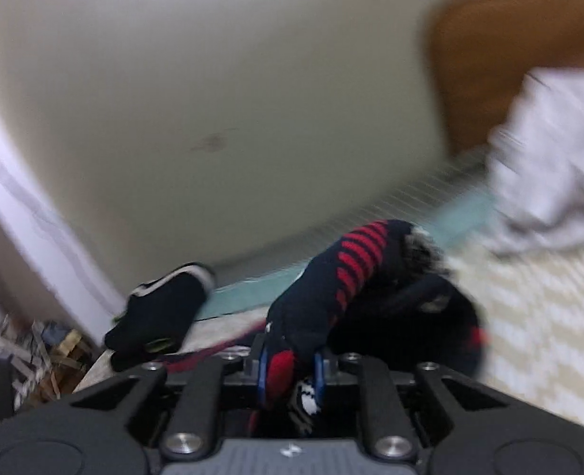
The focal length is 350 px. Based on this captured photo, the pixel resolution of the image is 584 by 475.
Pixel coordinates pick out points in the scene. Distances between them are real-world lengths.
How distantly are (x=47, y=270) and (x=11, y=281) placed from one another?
0.28 meters

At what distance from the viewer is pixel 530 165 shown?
221mm

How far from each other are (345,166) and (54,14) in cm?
58.5

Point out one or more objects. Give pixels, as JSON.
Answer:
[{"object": "sweater", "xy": [344, 285]}]

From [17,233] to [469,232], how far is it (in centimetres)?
91.9

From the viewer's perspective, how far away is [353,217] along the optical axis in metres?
0.45

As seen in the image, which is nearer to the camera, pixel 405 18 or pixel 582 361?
pixel 582 361

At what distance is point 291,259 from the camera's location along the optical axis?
19.05 inches

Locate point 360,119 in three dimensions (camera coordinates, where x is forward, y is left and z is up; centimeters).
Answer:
(37.7, -7.4, 13.2)

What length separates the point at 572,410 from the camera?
10.7cm

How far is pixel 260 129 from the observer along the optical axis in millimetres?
437

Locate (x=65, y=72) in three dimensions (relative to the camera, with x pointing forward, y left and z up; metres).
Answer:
(0.503, 0.405, 0.310)

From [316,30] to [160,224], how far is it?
16.74 inches

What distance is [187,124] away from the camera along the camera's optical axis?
47.7 cm

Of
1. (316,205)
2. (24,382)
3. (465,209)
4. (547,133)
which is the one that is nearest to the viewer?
(547,133)

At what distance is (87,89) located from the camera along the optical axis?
1.665ft

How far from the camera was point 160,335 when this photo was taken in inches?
16.71

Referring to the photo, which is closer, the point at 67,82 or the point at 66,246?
the point at 67,82
